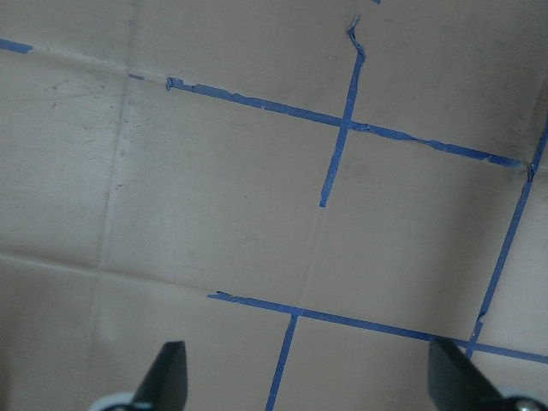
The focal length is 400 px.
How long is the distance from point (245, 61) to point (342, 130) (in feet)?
0.444

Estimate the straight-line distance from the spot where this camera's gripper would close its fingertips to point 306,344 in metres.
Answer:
0.372

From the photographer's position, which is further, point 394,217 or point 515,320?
point 515,320

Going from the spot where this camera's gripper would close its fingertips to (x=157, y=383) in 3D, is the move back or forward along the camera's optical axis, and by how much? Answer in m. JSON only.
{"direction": "back", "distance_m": 0.044}

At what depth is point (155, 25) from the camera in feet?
1.416

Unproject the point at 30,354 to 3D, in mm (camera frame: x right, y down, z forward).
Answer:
(-317, 194, 500)

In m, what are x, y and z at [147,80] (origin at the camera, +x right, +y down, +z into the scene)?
(-0.147, -0.136, 0.443)

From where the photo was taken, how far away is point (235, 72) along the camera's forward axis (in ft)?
1.455

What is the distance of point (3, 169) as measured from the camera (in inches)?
17.94

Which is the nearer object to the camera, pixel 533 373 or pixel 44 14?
pixel 44 14

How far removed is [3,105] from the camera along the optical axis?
442mm

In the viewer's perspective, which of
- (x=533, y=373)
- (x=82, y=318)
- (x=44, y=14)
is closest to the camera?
(x=44, y=14)

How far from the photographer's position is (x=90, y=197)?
465mm

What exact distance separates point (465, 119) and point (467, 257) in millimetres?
170

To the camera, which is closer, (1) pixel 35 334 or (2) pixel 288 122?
(2) pixel 288 122

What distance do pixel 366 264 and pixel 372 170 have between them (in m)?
0.116

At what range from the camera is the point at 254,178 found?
46.7 cm

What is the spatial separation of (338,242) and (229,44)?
0.263 m

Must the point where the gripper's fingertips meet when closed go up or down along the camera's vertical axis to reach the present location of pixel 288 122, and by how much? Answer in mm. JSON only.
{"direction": "up", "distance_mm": 153}

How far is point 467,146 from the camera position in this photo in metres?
0.468

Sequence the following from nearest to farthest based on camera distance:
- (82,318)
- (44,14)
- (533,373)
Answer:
(44,14)
(82,318)
(533,373)

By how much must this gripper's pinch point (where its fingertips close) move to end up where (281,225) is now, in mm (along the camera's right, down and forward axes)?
(-8, -32, 319)

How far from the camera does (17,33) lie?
42.9 cm

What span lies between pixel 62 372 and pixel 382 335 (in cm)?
41.5

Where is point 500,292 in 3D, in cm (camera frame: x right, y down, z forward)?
(28.3, 11.5, 50.6)

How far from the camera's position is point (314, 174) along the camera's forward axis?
468 mm

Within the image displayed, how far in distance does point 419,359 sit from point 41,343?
0.487 meters
